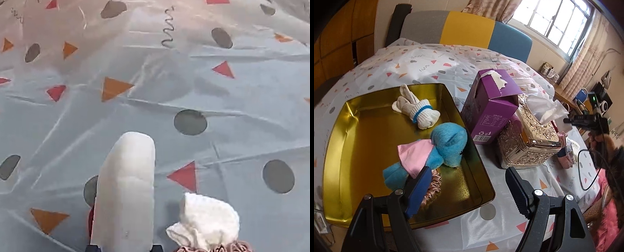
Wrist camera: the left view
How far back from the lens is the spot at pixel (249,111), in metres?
About 0.269 metres.
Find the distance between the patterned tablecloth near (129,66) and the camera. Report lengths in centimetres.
27.8 centimetres from the camera.
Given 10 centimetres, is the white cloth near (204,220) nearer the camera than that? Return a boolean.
False
